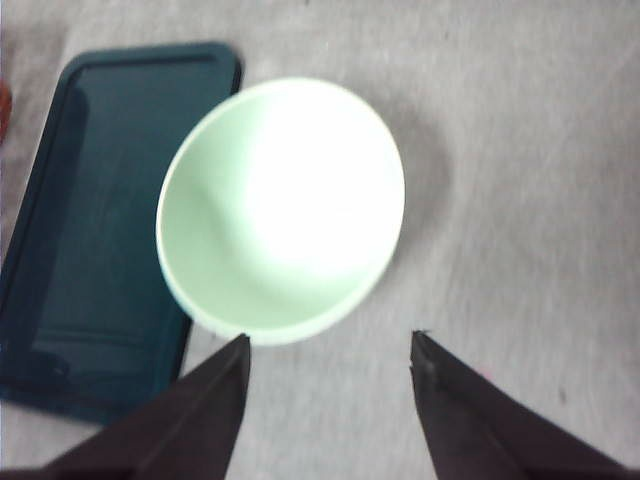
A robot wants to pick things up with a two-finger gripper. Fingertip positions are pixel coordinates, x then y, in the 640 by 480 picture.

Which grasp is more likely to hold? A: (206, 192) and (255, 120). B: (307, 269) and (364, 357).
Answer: B

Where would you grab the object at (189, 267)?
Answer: [[197, 324], [243, 272]]

